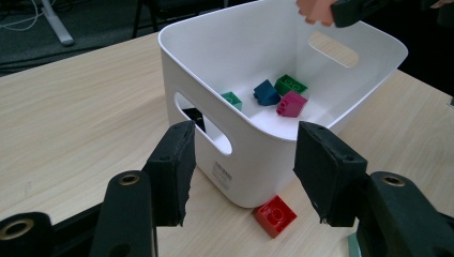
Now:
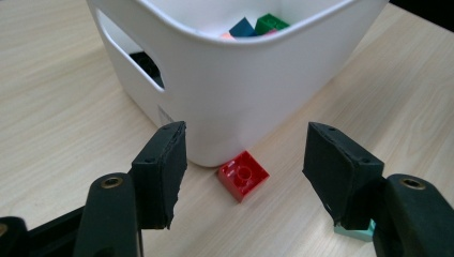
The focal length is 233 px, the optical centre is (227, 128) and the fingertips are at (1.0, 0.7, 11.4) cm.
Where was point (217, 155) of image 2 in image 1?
[255, 199]
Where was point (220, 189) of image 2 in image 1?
[256, 226]
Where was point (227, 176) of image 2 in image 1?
[262, 215]
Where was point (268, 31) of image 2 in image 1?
[287, 92]
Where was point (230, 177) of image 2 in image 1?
[265, 216]
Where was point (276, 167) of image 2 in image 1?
[299, 208]
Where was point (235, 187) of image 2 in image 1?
[268, 225]
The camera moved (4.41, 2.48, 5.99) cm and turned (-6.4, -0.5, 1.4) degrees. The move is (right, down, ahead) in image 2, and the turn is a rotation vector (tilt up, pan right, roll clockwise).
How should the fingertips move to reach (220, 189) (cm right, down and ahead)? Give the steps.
Match in image 1: (256, 226)
Lens distortion: small
Corrected for the turn = (256, 226) rotated by (6.4, 0.5, -1.4) degrees = (259, 196)
Shift in x = 259 − 220 = 39 px
Pixels from centre = 259 − 227 = 32 px
Depth = (focal length × move right − pixels from centre × move ahead) / shift = (233 × 4.41 − 32 × 5.99) / 39 = (1027.53 − 191.68) / 39 = 835.85 / 39 = 21.4 cm
Right of the camera = (x − centre x) × depth / focal length = (220 − 227) × 21.4 / 233 = -0.6 cm
Down from the camera = (y − centre y) × depth / focal length = (189 − 128) × 21.4 / 233 = 5.6 cm
From the fingertips = (right, down, depth) − fingertips = (-0.6, 5.6, 21.4) − (1.0, 0.7, 11.4) = (-1.6, 4.9, 10.0) cm
Between the fingers? no
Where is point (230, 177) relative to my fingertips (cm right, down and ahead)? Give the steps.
Match in image 1: (265, 216)
Lens distortion: small
Corrected for the turn = (265, 216) rotated by (6.4, 0.5, -1.4) degrees = (268, 187)
Shift in x = 268 − 230 = 38 px
Pixels from centre = 268 − 227 = 41 px
Depth = (focal length × move right − pixels from centre × move ahead) / shift = (233 × 4.41 − 41 × 5.99) / 38 = (1027.53 − 245.59) / 38 = 781.94 / 38 = 20.6 cm
Right of the camera = (x − centre x) × depth / focal length = (230 − 227) × 20.6 / 233 = 0.3 cm
Down from the camera = (y − centre y) × depth / focal length = (177 − 128) × 20.6 / 233 = 4.3 cm
From the fingertips = (right, down, depth) − fingertips = (0.3, 4.3, 20.6) − (1.0, 0.7, 11.4) = (-0.7, 3.6, 9.2) cm
Between the fingers? no
